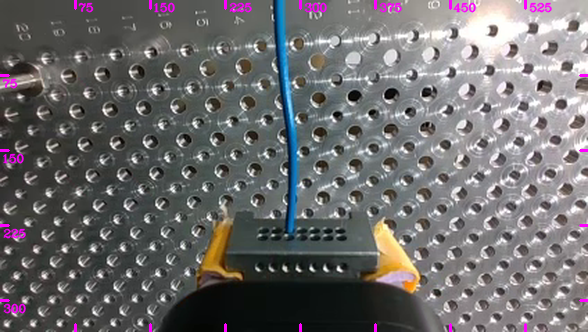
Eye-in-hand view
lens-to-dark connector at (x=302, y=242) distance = 12.0 centimetres
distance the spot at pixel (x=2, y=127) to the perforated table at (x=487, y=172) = 28.7 centimetres
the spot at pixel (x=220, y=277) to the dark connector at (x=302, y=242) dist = 2.5 centimetres
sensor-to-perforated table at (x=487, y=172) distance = 24.1 centimetres
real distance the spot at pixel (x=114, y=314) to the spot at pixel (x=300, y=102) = 19.9 centimetres
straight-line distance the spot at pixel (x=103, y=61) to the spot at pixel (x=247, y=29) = 8.3 centimetres
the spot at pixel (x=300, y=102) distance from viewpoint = 23.4 centimetres
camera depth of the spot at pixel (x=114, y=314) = 29.4 centimetres
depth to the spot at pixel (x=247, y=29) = 22.2 centimetres
